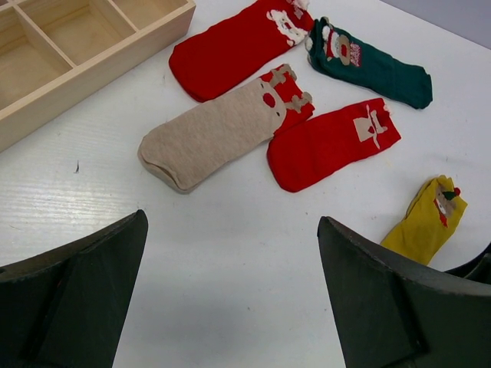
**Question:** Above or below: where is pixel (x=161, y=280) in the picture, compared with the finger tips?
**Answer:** below

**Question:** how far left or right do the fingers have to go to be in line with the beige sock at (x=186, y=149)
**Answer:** left 6.2 cm

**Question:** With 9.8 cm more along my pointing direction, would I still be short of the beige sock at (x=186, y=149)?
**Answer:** yes

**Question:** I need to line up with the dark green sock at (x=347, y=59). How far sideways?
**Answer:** right 16.5 cm

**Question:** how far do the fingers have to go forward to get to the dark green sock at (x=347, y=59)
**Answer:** roughly 37.9 cm

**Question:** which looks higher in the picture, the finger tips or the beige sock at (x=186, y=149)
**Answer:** the beige sock at (x=186, y=149)

